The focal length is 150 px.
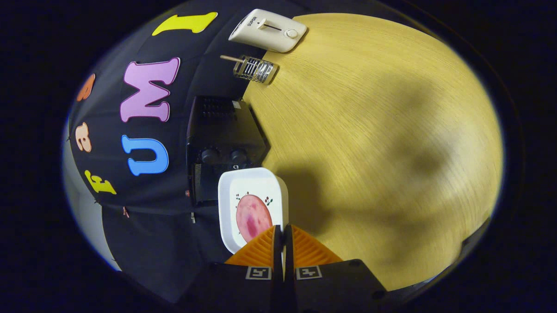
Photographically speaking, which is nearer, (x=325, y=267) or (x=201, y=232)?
(x=325, y=267)

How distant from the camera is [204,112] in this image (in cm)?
33.8

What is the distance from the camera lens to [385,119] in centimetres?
14.1

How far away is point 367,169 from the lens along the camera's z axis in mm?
161

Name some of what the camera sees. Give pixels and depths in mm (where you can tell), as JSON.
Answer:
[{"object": "white square plate", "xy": [251, 176]}, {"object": "black toaster oven", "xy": [223, 130], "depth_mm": 314}, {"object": "wooden table", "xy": [378, 130], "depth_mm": 150}, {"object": "wooden handle", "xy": [229, 58], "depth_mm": 357}, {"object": "white pop-up toaster", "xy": [268, 29]}]

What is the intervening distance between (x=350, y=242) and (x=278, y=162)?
0.778 ft

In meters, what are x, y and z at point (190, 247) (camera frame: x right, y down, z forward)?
(-0.648, 0.736, 0.758)

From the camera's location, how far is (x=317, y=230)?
0.223 m

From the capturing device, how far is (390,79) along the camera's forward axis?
126 millimetres

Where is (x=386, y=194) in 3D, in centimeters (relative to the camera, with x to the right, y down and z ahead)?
(12.2, 4.8, 13.5)

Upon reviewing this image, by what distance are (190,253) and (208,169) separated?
0.947m

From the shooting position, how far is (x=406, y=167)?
0.382 feet

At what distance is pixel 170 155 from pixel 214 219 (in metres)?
0.734

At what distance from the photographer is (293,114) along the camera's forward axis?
29.6 cm

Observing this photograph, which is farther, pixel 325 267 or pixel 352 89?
pixel 352 89

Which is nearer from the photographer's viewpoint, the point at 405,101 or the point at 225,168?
the point at 405,101

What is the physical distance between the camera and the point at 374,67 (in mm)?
140

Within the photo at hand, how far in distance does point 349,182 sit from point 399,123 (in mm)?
109
